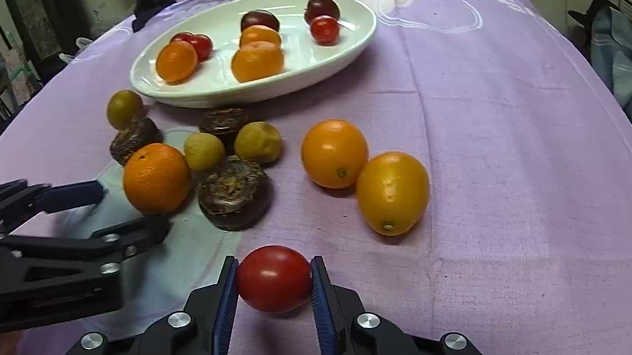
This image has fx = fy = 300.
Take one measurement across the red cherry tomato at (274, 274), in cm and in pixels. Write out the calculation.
True span ≈ 2.8 cm
Endpoints: (274, 245), (274, 314)
Apparent span = 314 − 245 = 69 px
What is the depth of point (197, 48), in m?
0.277
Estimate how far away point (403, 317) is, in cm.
11.3
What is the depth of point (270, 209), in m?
0.166
